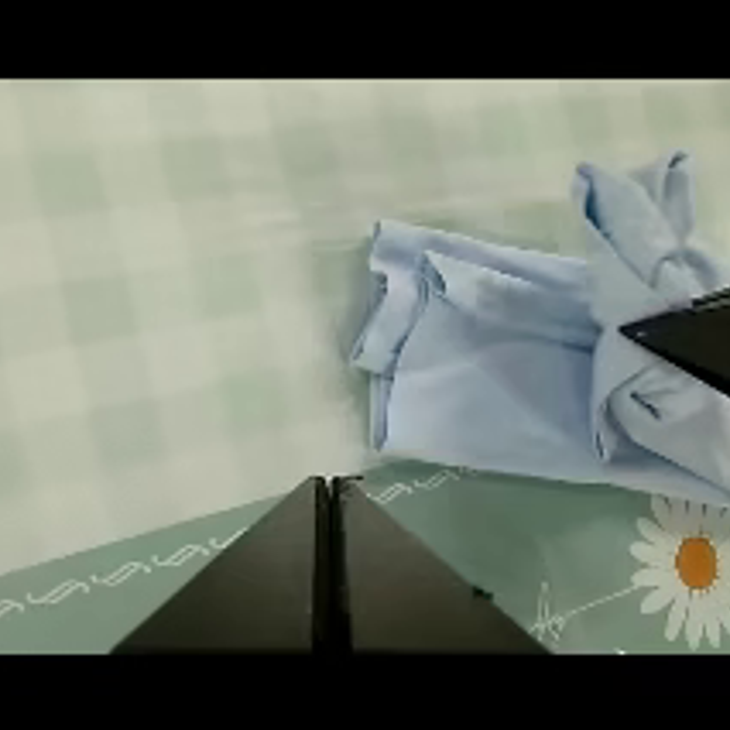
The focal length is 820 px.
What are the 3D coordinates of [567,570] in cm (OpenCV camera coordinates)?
(13.9, 14.2, 57.0)

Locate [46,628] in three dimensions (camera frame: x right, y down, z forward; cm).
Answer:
(-17.4, 14.5, 44.3)

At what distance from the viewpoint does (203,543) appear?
0.482 m

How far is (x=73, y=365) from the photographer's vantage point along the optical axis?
474mm

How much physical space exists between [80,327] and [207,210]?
0.110 meters

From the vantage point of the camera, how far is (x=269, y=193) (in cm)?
53.9

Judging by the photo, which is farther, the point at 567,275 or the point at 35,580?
the point at 567,275

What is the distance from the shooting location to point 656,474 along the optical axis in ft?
1.819

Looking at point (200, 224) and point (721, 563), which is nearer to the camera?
point (200, 224)

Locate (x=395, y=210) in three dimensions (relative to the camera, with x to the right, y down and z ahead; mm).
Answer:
(21, -107, 572)

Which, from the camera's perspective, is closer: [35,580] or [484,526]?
[35,580]

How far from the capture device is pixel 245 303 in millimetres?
519

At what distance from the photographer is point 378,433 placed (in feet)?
1.758

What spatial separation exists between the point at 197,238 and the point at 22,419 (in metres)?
0.152

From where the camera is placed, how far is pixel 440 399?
21.72 inches

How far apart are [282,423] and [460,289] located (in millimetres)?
148

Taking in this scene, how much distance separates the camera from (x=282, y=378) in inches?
20.44

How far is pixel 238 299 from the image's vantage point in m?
0.518

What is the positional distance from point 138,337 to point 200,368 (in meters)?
0.041

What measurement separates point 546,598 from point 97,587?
0.294 metres

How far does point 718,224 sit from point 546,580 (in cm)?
33.0
